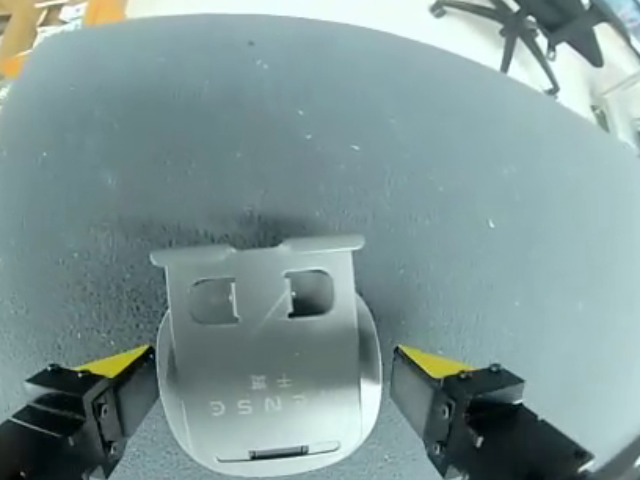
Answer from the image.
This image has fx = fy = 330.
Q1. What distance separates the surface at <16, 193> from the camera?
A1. About 10.1 centimeters

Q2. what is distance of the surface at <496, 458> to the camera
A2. About 4.9 centimeters

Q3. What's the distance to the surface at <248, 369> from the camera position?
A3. About 9.5 centimeters

